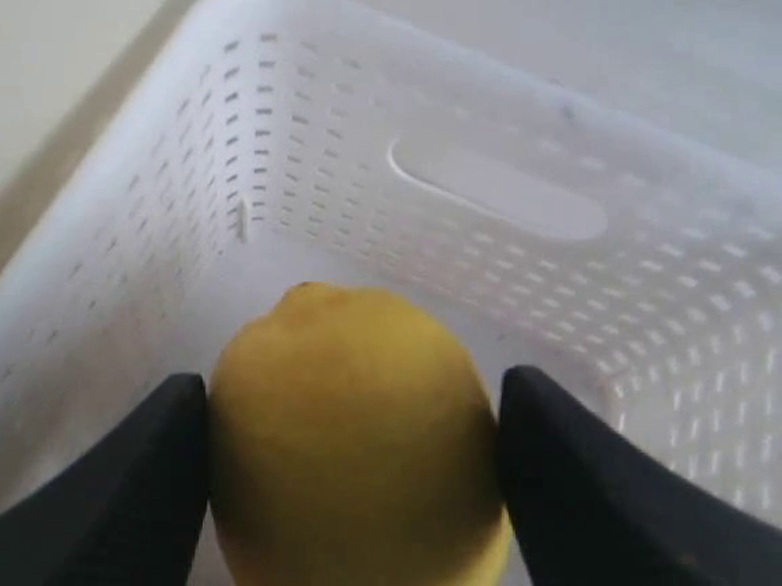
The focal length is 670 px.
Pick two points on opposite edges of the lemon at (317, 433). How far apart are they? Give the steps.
True size ≈ 4.9 cm
Edges: (211, 433), (494, 433)
Size in pixels = 494 - 211 = 283 px
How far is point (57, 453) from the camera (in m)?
0.149
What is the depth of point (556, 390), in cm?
10.5
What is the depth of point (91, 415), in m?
0.160
